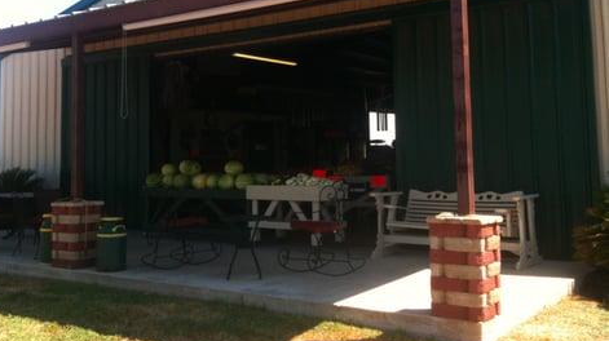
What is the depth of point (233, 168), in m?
9.703
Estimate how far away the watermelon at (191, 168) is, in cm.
1006.2
